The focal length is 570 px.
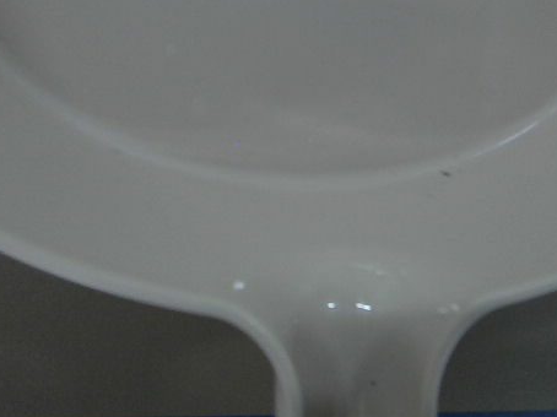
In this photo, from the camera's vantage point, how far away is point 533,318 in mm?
261

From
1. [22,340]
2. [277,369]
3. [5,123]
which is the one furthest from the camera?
[22,340]

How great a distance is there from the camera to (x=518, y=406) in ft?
0.891

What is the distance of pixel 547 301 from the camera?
26.0 cm

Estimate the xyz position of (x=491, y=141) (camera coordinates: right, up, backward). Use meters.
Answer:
(0.068, 0.021, -0.179)

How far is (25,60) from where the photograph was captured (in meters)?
0.168

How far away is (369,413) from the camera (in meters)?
0.126

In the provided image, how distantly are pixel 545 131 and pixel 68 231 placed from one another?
0.462 ft

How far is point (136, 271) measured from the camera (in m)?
0.131

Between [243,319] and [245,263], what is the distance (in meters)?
0.018

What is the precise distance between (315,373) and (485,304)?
0.045 m

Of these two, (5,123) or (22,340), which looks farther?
(22,340)

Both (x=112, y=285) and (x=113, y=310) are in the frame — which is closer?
(x=112, y=285)

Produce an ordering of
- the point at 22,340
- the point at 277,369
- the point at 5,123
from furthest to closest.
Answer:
the point at 22,340, the point at 5,123, the point at 277,369

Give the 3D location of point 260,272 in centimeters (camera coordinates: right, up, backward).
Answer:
(-0.4, -1.6, -14.1)

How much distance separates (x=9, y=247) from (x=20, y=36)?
0.248ft

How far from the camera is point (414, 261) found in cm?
14.8

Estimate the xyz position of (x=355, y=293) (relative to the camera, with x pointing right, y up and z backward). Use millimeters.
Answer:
(19, -21, -140)

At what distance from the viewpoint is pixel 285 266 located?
143 millimetres

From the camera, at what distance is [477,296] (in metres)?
0.138

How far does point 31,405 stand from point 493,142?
0.199 meters
